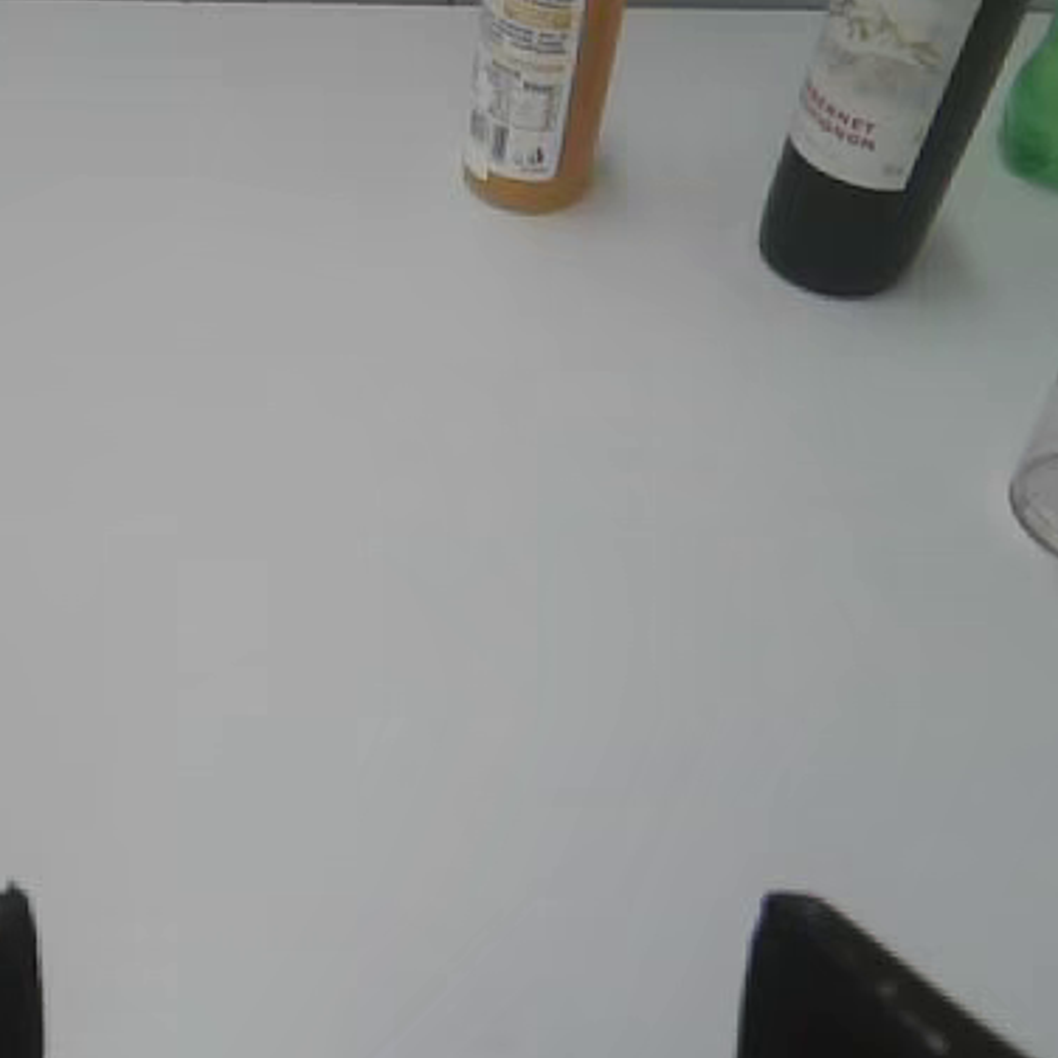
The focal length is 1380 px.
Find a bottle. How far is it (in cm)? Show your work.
Location: (904, 68)
Endpoints: (799, 104), (957, 157)
Apparent size = √((957 − 799)² + (157 − 104)²) = 167 px
Physical size ≈ 5.6 cm
Distance = focal length × physical size / apparent size = 1380 × 5.6 / 167 = 46.3 cm
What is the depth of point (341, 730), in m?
0.390
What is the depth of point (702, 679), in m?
0.405
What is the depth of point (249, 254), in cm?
52.8
